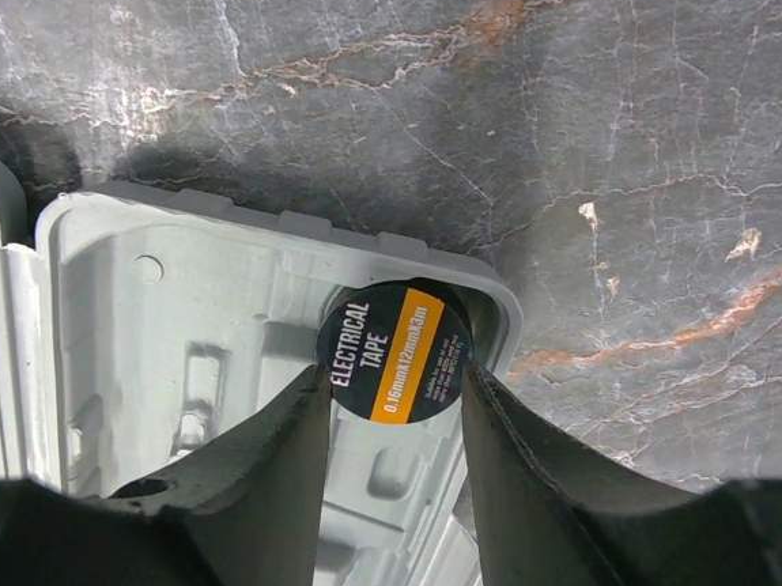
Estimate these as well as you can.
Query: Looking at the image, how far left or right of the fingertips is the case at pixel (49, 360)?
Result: Left 3.6 inches.
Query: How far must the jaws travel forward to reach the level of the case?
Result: About 0.2 inches.
